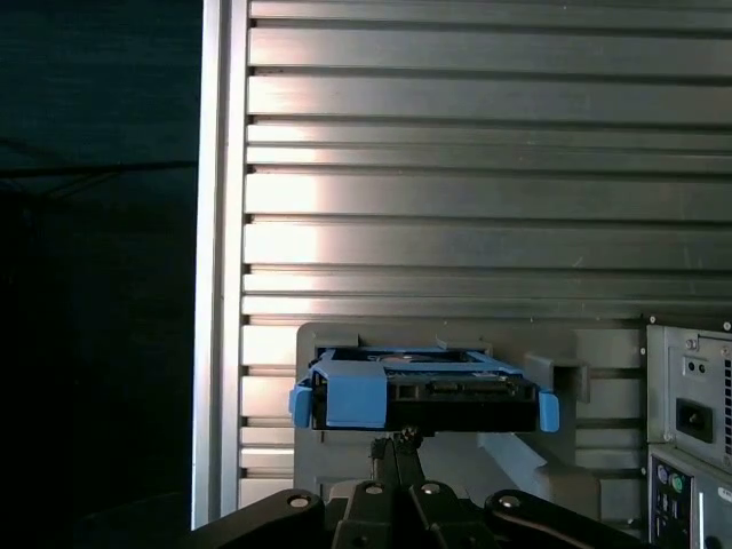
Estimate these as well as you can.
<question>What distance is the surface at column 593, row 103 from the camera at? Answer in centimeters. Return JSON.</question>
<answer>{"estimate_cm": 36.1}</answer>
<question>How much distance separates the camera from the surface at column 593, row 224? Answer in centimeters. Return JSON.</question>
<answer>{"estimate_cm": 36.0}</answer>
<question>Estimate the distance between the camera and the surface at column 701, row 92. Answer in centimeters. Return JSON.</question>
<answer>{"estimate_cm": 36.3}</answer>
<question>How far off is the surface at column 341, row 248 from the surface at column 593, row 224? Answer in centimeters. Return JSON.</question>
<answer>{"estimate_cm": 20.2}</answer>
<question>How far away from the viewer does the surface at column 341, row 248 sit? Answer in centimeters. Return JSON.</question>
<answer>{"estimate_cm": 35.6}</answer>
